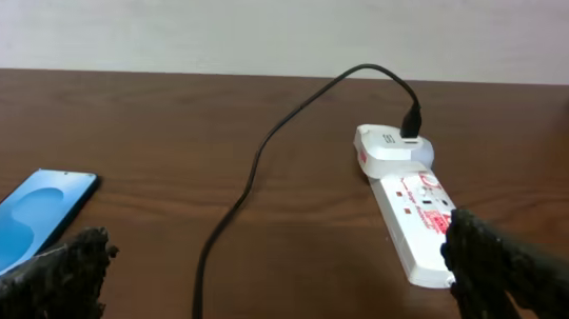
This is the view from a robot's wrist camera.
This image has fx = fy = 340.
In gripper-forward terms, how far away is the phone at (26, 223) from the tips?
1) 30.2 cm
2) 9.0 cm
3) 16.5 cm
4) 55.2 cm
-> 3)
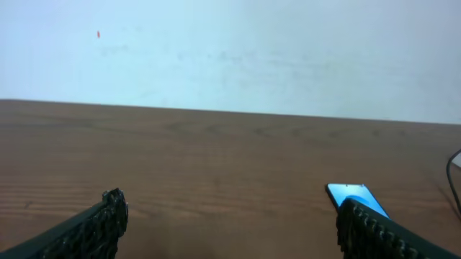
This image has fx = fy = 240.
In gripper-forward terms, how far away is the phone at (340, 191) from the tips?
1) 70.1 cm
2) 49.1 cm
3) 34.3 cm
4) 24.0 cm
-> 4)
